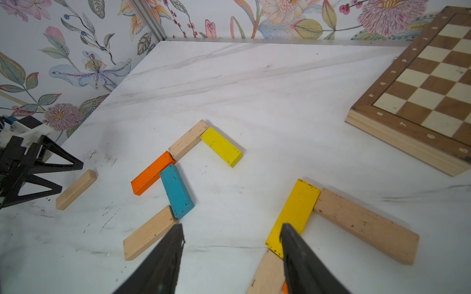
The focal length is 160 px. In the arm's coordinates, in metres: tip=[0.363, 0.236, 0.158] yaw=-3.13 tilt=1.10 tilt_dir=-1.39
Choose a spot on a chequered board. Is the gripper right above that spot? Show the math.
Chequered board: at (424, 90)
Going straight down, the gripper lands at: (264, 250)
Error right in the image ≈ 0.227 m
Error up in the image ≈ 0.160 m
Image right, in the arm's axes = (cos(yaw), sin(yaw)) = (cos(-3.13), sin(-3.13)) = (-1.000, -0.012)
Image up, in the arm's axes = (-sin(yaw), cos(yaw)) = (0.012, -1.000)
Move = error right × image right + error up × image up = 0.227 × (-1.000, -0.012) + 0.160 × (0.012, -1.000) = (-0.225, -0.163) m
Target = tip + move = (0.363, 0.236) + (-0.225, -0.163) = (0.138, 0.073) m
Length of the move = √((-0.225)² + (-0.163)²) = 0.278 m
Lined up (within 0.02 m)? 0.278 ≥ 0.02, so no
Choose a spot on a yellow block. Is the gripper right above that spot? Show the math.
Yellow block: at (305, 194)
Going straight down, the gripper lands at: (264, 250)
Error right in the image ≈ 0.059 m
Error up in the image ≈ 0.056 m
Image right, in the arm's axes = (cos(yaw), sin(yaw)) = (cos(-3.13), sin(-3.13)) = (-1.000, -0.012)
Image up, in the arm's axes = (-sin(yaw), cos(yaw)) = (0.012, -1.000)
Move = error right × image right + error up × image up = 0.059 × (-1.000, -0.012) + 0.056 × (0.012, -1.000) = (-0.058, -0.057) m
Target = tip + move = (0.363, 0.236) + (-0.058, -0.057) = (0.305, 0.179) m
Length of the move = √((-0.058)² + (-0.057)²) = 0.081 m
Lined up (within 0.02 m)? 0.081 ≥ 0.02, so no
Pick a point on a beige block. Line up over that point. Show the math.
Beige block: at (69, 195)
Going straight down, the gripper lands at: (264, 250)
Error right in the image ≈ -0.410 m
Error up in the image ≈ 0.097 m
Image right, in the arm's axes = (cos(yaw), sin(yaw)) = (cos(-3.13), sin(-3.13)) = (-1.000, -0.012)
Image up, in the arm's axes = (-sin(yaw), cos(yaw)) = (0.012, -1.000)
Move = error right × image right + error up × image up = -0.410 × (-1.000, -0.012) + 0.097 × (0.012, -1.000) = (0.411, -0.092) m
Target = tip + move = (0.363, 0.236) + (0.411, -0.092) = (0.774, 0.144) m
Length of the move = √(0.411² + (-0.092)²) = 0.421 m
Lined up already (within 0.02 m)? 0.421 ≥ 0.02, so no
